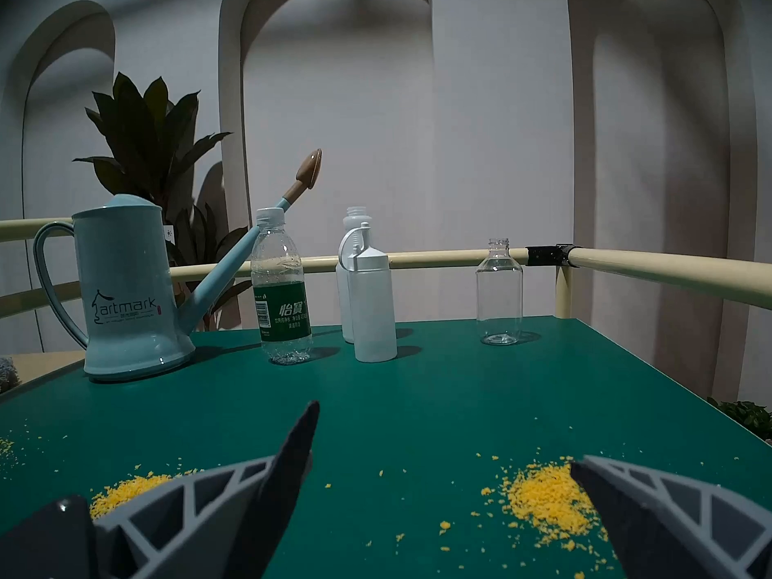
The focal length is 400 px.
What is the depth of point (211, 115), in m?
1.324
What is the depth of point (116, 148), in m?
1.065
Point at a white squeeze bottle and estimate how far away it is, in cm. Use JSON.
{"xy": [365, 264], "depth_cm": 44.4}
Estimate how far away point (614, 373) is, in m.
0.400
